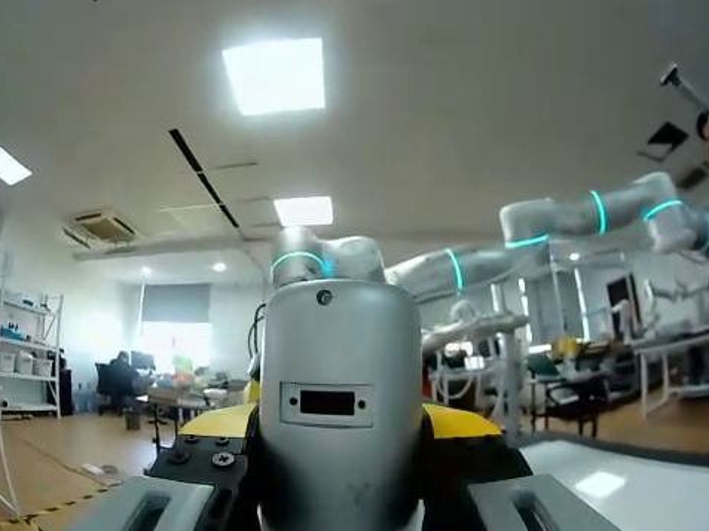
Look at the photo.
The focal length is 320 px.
pixel 192,394 distance from lens (feet): 6
farther from lens, pixel 556,192 or pixel 292,381: pixel 556,192
pixel 106,421 depth value (feet): 10
depth reading for pixel 162,243 (feet): 13
depth reading for pixel 243,255 (feet): 14
pixel 234,250 range from camera (feet): 13
